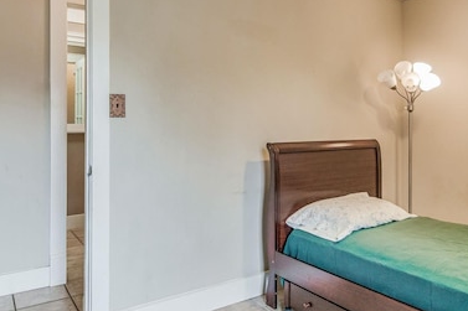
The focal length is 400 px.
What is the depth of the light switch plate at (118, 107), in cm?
229.9
